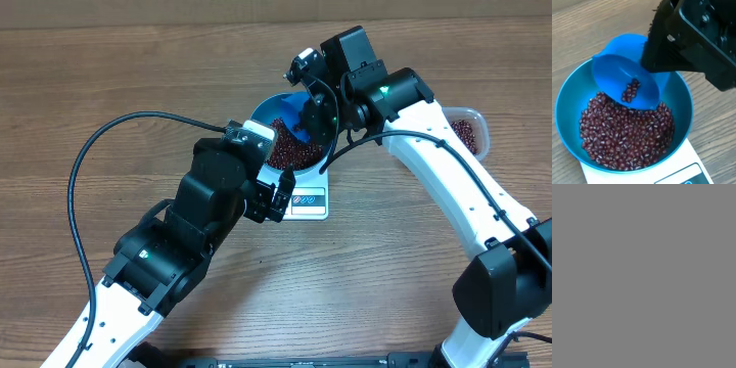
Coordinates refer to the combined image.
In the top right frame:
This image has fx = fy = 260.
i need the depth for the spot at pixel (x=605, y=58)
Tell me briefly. Approximately 273 mm.
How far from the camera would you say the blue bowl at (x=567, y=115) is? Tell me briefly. Depth: 327 mm.
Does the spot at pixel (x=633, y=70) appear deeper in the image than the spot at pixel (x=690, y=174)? no
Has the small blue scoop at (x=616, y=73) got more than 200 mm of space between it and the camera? yes
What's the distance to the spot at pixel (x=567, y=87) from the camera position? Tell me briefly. 327 mm or so.
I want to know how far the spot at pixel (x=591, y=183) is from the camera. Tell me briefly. Roughly 338 mm from the viewpoint.
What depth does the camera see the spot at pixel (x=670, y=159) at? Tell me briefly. 357 mm, roughly.
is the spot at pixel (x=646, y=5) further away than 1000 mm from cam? no
